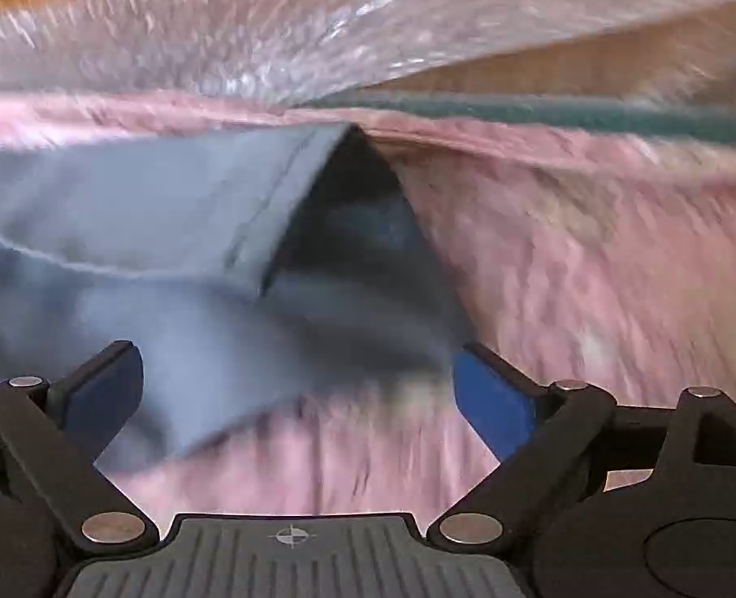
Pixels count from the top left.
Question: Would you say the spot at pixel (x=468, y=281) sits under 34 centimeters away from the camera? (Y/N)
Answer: Y

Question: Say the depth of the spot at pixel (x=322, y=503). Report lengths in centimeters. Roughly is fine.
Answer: About 17 centimeters from the camera.

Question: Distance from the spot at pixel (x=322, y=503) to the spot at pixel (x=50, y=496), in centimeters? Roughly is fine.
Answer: Roughly 12 centimeters.

